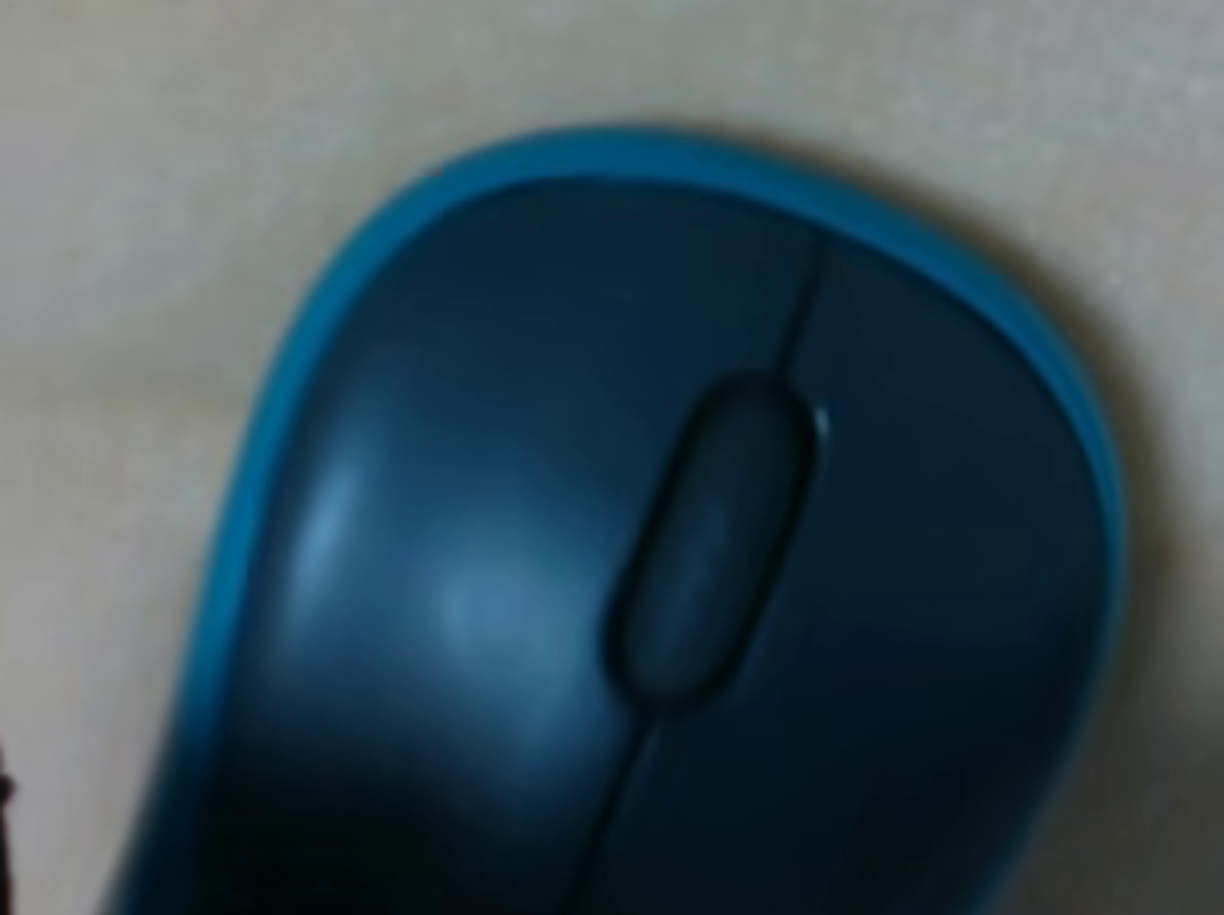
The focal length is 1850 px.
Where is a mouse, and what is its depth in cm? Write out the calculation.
Position in the image: (654, 635)
Endpoints: (215, 537), (1052, 794)
Size in the image = √((1052 - 215)² + (794 - 537)²) = 876 px
Physical size ≈ 5.9 cm
Depth = focal length · physical size / size in the image = 1850 · 5.9 / 876 = 12.5 cm
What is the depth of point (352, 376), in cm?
11.8
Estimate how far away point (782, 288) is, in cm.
11.8
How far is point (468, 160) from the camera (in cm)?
12.6
